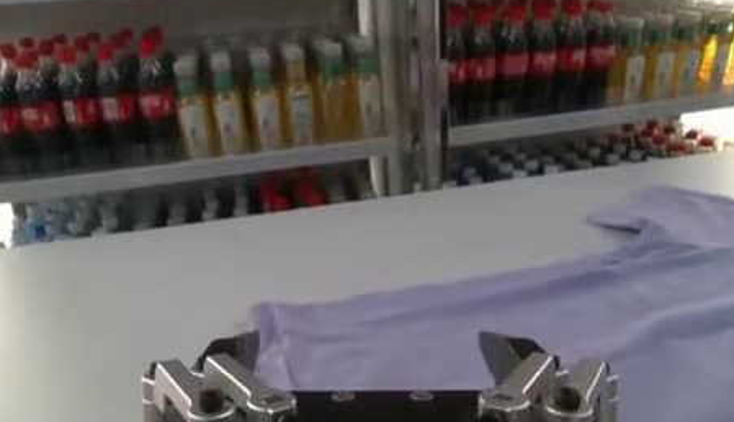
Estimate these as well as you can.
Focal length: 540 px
When pixel (4, 380) and pixel (90, 67) are compared by camera distance, the farther is pixel (90, 67).
Of pixel (535, 38) and pixel (26, 363), the lower depth value goes to pixel (26, 363).
The vector from pixel (4, 380) to pixel (26, 363) has a length of 0.019 m.
In the real scene, pixel (504, 419) and pixel (246, 43) are separated by 1.200 m, point to point.
The vector from pixel (481, 233) to pixel (90, 67) has a length of 0.851 m.
